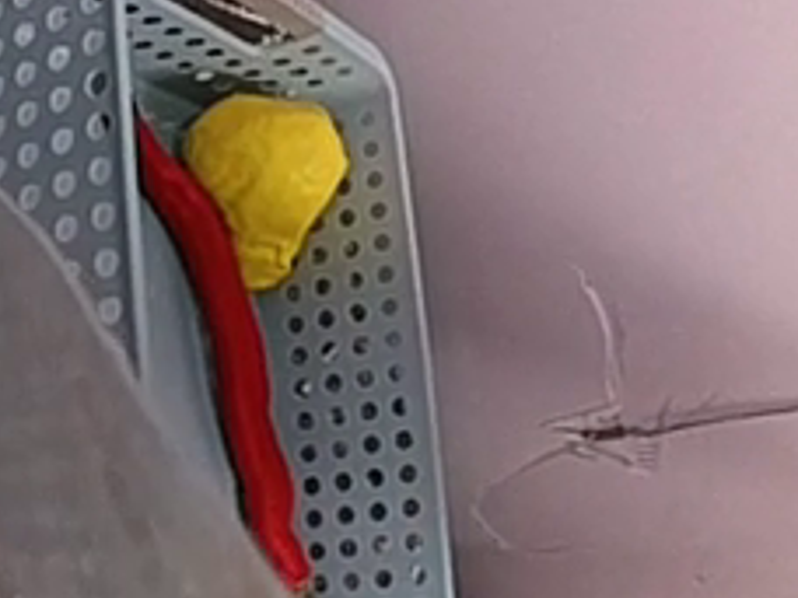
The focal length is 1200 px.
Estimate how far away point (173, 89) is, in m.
0.52
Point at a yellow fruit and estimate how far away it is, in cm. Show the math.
Position in the image: (267, 173)
Edge pixels: (238, 95), (308, 240)
Apparent size = sqrt((308 - 238)**2 + (240 - 95)**2) = 161 px
True size ~ 7.0 cm
Distance = focal length * true size / apparent size = 1200 * 7.0 / 161 = 52.2 cm
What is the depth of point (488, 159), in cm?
71.5
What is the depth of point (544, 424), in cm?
74.3
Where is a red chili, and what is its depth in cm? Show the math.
Position in the image: (225, 382)
Edge pixels: (167, 149), (303, 590)
Apparent size = sqrt((303 - 167)**2 + (590 - 149)**2) = 461 px
True size ~ 19.9 cm
Distance = focal length * true size / apparent size = 1200 * 19.9 / 461 = 51.8 cm
